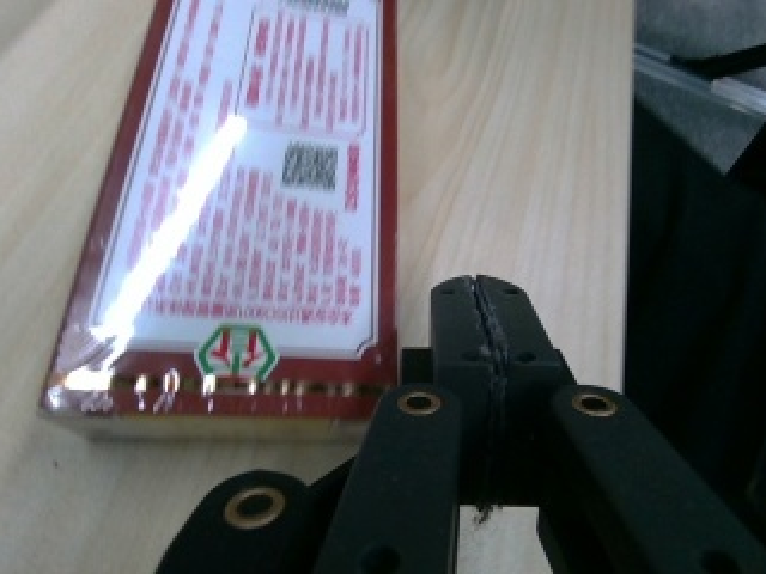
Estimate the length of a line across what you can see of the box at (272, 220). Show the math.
Actual span: about 5.7 cm
Edge pixels: (92, 220), (396, 220)
Apparent span = 396 - 92 = 304 px
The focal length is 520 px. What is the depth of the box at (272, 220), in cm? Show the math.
Depth = focal length * actual span / apparent span = 520 * 5.7 / 304 = 9.8 cm
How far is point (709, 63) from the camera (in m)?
1.189
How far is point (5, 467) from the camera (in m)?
0.098
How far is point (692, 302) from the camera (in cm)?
23.1
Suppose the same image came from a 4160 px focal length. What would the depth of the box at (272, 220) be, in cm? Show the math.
Depth = focal length * actual span / apparent span = 4160 * 5.7 / 304 = 78.0 cm
